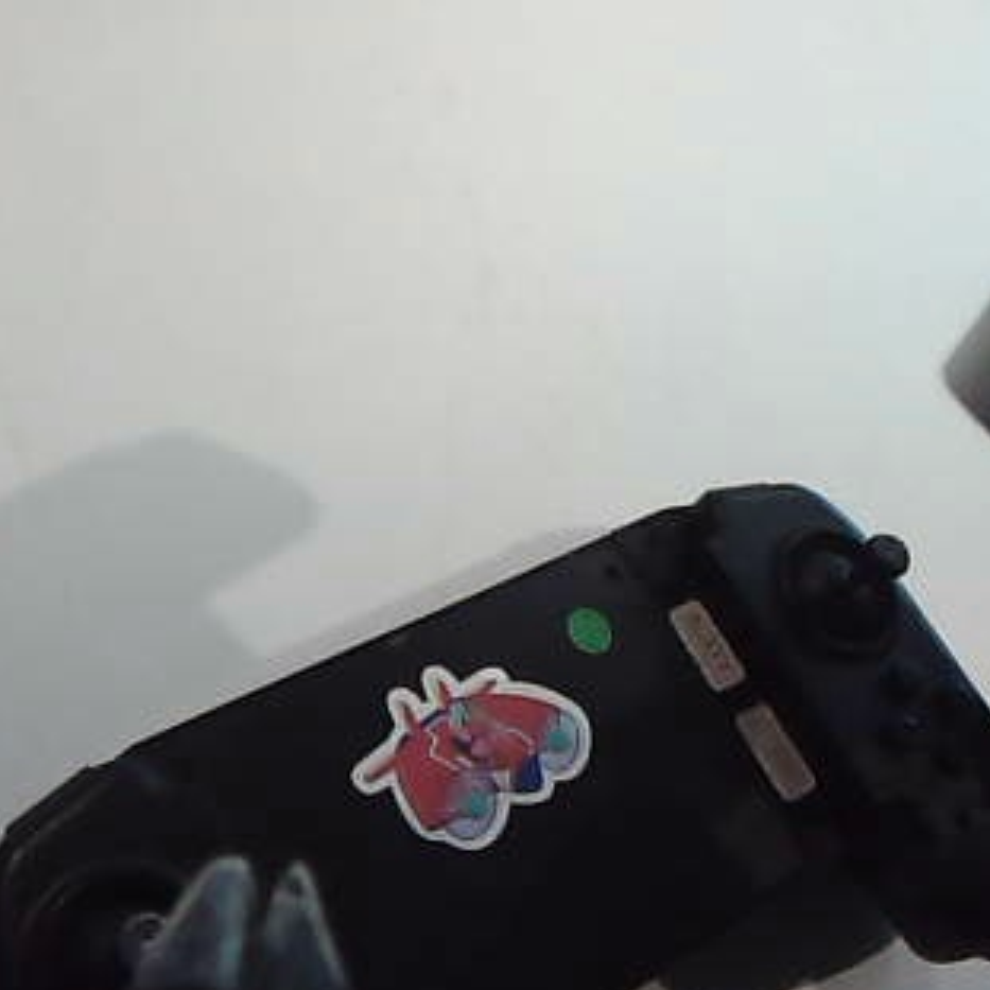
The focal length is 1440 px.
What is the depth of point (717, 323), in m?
0.397
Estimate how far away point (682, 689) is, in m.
0.304
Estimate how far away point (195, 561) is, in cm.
30.7
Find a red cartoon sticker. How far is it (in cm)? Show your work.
Position in the image: (479, 749)
Opposite edges: (436, 839), (509, 680)
Span in the image = sqrt((509 - 436)^2 + (839 - 680)^2) = 175 px
Real span: about 3.6 cm
Distance = focal length * real span / span in the image = 1440 * 3.6 / 175 = 29.6 cm
